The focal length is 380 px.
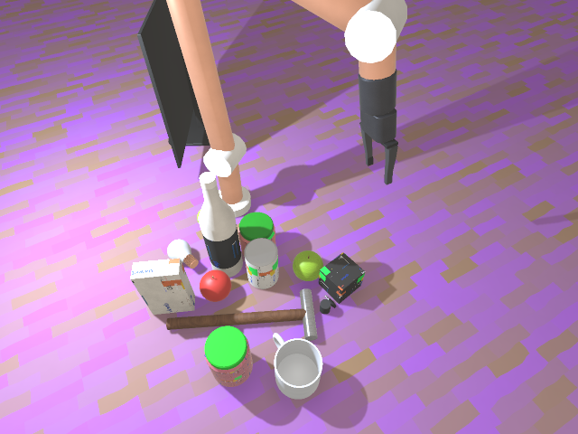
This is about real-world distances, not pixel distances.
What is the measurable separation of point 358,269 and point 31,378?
720 mm

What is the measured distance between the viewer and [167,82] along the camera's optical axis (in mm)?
922

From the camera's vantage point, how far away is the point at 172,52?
0.967 meters

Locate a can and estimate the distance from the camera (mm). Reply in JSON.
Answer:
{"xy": [262, 263], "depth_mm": 803}

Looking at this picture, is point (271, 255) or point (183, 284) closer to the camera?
point (183, 284)

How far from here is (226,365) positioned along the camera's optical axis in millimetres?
664

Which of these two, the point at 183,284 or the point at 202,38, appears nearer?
the point at 202,38

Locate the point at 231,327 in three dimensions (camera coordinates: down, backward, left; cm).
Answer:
(20.8, -70.8, 10.7)

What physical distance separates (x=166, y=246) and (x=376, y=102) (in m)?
0.627

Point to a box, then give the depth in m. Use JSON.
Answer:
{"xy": [340, 278], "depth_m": 0.833}

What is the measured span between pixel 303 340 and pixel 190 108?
78.6cm

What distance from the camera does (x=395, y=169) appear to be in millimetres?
1141

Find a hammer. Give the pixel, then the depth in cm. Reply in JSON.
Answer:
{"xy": [255, 317], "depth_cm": 81.6}

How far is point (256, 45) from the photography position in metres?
1.623

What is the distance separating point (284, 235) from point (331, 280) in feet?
0.686

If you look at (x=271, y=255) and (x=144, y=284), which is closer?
(x=144, y=284)

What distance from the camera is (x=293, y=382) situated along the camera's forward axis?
29.61 inches

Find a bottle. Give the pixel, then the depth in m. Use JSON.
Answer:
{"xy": [219, 229], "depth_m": 0.761}

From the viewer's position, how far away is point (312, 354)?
76.0 cm

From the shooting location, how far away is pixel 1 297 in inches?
34.25

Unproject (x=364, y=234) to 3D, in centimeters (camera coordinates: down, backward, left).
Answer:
(4.6, -98.9, -19.7)
